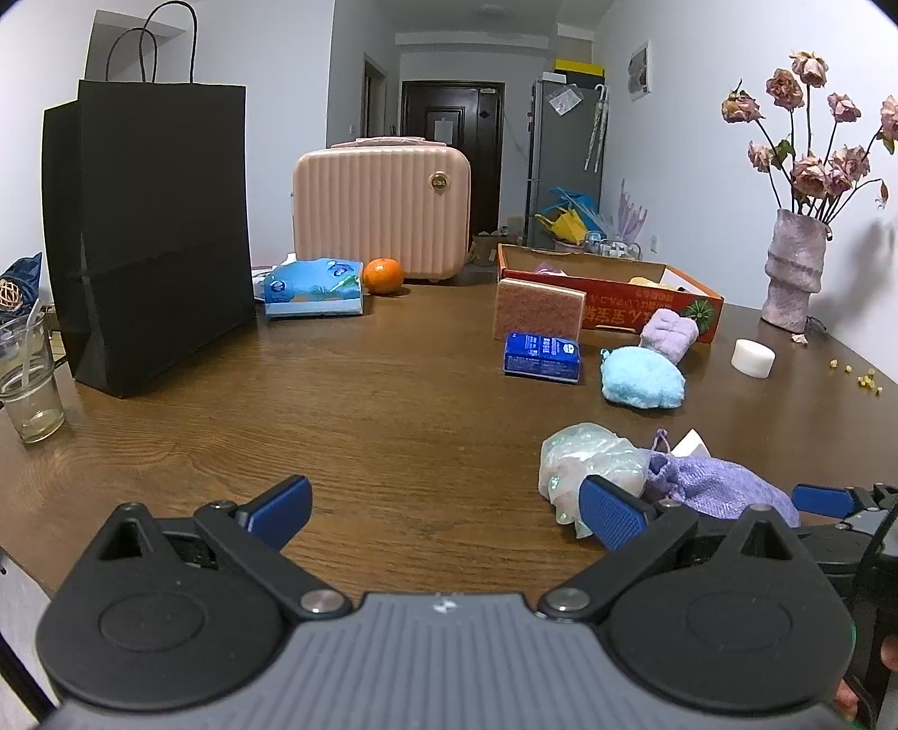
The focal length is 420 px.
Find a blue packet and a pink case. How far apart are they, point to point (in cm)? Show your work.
Blue packet: at (542, 357), depth ~ 39.3 cm
Pink case: at (382, 217), depth ~ 65.5 cm
Gap in the image plane ~ 31.4 cm
Depth gap = 65.5 - 39.3 = 26.2 cm
Distance = sqrt(gap in the image plane**2 + depth gap**2) = sqrt(31.4**2 + 26.2**2) = 40.9 cm
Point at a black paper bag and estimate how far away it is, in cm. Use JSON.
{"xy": [152, 225], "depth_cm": 33.2}
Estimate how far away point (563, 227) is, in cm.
267.7
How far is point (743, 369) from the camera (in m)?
0.441
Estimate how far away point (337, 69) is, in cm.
233.1
